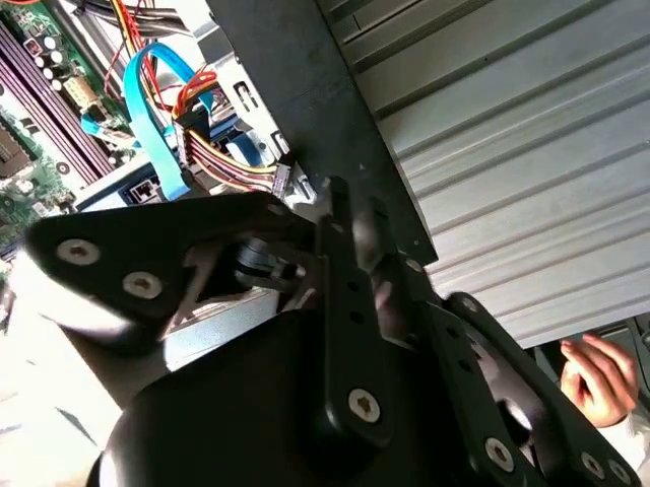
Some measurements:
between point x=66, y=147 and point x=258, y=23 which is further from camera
point x=66, y=147

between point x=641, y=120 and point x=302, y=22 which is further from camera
point x=641, y=120

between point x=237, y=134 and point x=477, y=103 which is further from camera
point x=477, y=103

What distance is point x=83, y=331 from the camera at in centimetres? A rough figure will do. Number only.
7

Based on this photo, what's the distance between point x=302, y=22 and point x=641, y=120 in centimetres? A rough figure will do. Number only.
30

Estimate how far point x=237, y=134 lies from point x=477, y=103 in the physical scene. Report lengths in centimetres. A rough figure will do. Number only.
21

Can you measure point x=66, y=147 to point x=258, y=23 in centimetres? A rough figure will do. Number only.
27

